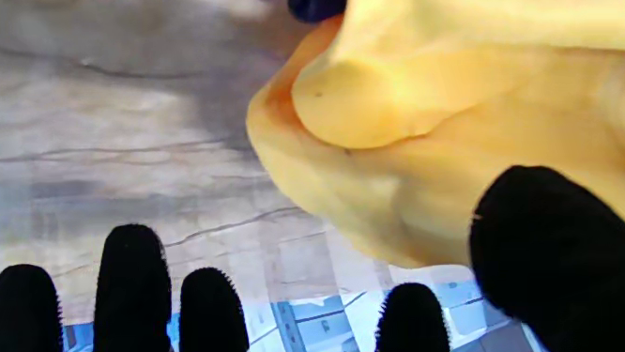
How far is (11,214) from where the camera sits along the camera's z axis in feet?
0.487

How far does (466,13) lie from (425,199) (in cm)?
3.7

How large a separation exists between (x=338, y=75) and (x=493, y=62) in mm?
35

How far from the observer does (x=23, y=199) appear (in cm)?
14.2

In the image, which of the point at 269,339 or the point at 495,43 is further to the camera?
the point at 269,339

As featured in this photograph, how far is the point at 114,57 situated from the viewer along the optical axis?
4.05 inches

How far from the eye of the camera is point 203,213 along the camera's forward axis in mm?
193

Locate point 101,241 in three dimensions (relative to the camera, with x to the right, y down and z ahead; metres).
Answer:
(-0.083, 0.026, 0.190)

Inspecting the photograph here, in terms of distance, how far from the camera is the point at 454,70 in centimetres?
11.4

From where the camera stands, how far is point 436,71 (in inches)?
4.38

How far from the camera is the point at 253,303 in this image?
16.00 inches

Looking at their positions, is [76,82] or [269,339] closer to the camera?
[76,82]

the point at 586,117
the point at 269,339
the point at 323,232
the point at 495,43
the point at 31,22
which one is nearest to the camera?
the point at 31,22

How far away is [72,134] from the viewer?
12.2cm

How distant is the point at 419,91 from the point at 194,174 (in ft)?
0.258

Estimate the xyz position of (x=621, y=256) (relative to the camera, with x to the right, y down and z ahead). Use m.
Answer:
(0.038, 0.010, 0.069)

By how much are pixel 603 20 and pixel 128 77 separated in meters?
0.098

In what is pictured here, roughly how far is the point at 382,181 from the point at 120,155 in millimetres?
72

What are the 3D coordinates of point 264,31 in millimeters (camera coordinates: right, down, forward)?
(-11, -30, 111)

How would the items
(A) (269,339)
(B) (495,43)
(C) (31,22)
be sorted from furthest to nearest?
(A) (269,339) > (B) (495,43) > (C) (31,22)

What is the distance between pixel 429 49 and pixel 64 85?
0.075 metres

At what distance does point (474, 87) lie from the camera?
119 mm

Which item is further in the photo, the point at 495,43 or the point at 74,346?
the point at 74,346
